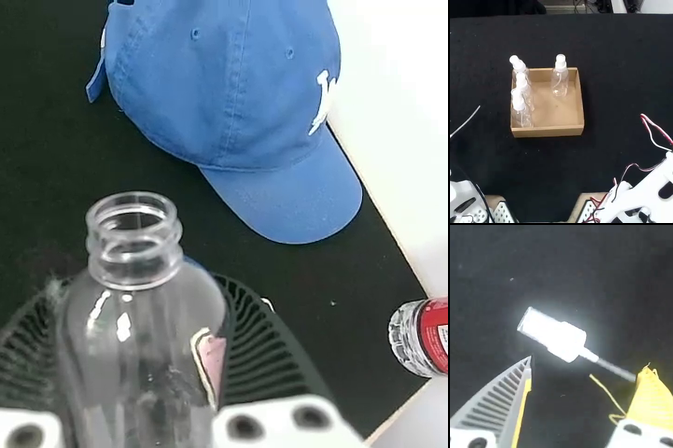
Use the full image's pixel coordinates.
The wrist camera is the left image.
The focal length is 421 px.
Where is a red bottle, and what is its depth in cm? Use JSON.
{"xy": [438, 337], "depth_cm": 30.5}
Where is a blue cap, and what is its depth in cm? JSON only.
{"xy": [225, 103], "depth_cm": 27.9}
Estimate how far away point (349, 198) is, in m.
0.355
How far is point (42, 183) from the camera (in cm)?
28.9
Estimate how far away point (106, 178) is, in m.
0.306
